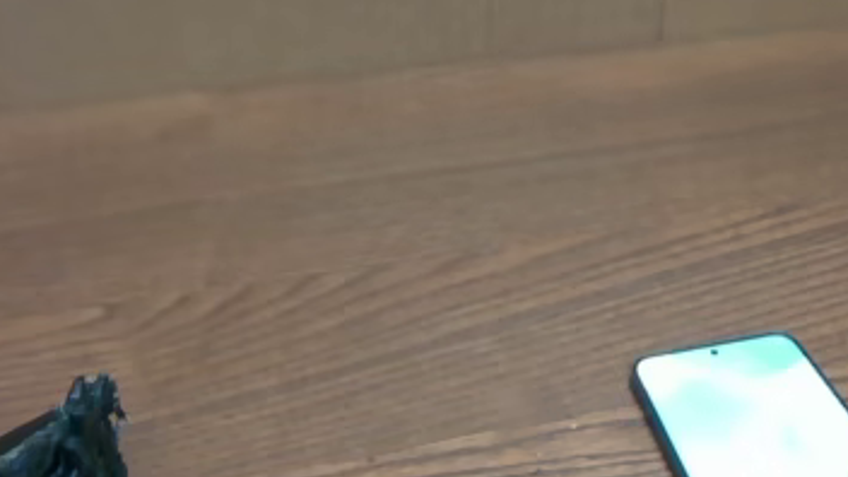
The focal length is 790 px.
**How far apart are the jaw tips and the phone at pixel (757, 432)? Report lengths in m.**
Around 0.234 m.

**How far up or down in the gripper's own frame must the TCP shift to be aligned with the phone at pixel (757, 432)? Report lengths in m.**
Down: 0.148 m.

